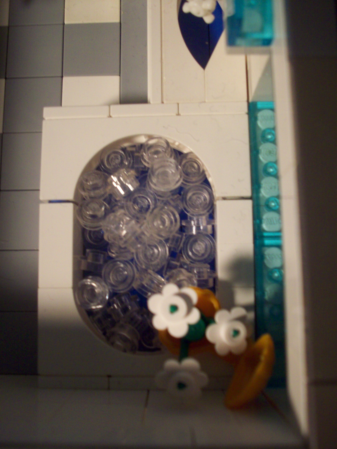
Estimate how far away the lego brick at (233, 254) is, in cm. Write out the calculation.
Endpoints: (235, 199), (235, 305)
True size ≈ 2.5 cm
Size in the image = 305 - 199 = 106 px
Focal length ≈ 480 px
Depth = focal length × true size / size in the image = 480 × 2.5 / 106 = 11.3 cm
